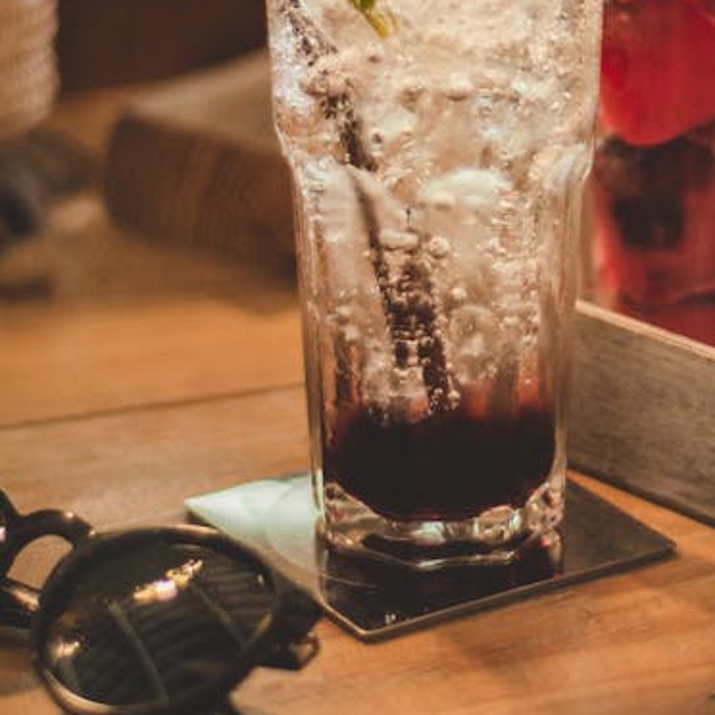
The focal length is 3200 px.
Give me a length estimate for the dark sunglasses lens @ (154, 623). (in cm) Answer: approx. 5.2 cm
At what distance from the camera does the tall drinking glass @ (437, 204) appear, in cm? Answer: approx. 72.5 cm
